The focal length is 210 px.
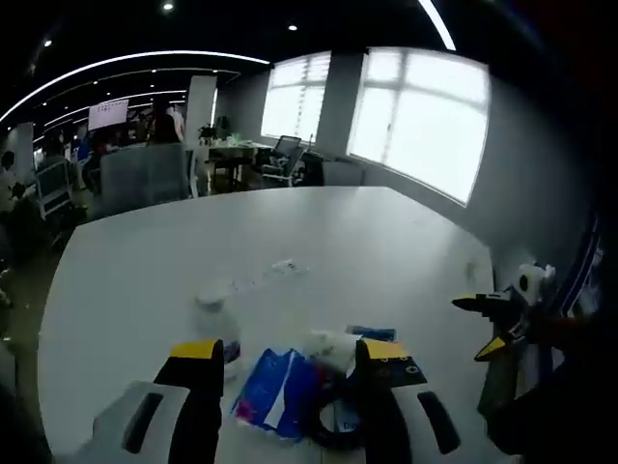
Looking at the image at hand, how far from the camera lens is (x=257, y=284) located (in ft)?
1.466

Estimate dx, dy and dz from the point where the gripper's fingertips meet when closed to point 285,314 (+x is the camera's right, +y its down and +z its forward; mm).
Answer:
(-30, 89, 264)

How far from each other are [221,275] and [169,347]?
0.214 m

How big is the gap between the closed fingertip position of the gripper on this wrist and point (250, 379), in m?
0.206

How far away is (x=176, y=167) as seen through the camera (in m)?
0.901

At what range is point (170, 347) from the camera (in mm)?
279

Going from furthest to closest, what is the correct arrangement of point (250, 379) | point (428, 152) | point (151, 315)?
point (428, 152), point (151, 315), point (250, 379)

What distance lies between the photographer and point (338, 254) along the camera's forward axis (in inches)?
22.93

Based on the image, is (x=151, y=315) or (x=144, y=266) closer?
(x=151, y=315)

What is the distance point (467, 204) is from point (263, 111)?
3972 mm

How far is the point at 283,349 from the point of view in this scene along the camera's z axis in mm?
323

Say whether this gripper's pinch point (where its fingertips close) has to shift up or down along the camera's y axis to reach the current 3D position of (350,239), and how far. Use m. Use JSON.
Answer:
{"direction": "up", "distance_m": 0.068}

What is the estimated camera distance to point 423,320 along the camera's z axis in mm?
399

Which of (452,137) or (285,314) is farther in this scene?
(452,137)

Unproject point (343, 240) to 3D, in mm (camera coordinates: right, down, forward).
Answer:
(135, -14, 649)

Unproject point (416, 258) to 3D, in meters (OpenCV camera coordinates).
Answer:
(0.394, 0.048, 0.618)

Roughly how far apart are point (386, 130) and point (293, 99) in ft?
6.181

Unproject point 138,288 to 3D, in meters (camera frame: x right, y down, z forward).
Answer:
(-0.391, 0.106, 0.367)

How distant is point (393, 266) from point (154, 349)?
0.635 m

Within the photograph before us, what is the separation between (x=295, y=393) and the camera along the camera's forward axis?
0.756ft

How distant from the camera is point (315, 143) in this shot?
280.1cm

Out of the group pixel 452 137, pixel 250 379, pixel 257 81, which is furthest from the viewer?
pixel 257 81

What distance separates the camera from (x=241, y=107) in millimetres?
4046

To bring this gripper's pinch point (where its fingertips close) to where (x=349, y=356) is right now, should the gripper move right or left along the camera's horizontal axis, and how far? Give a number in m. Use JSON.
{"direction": "right", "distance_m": 0.074}

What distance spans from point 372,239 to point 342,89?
2.541 metres

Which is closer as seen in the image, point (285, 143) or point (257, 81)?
point (285, 143)

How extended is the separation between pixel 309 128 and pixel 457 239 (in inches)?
108.06
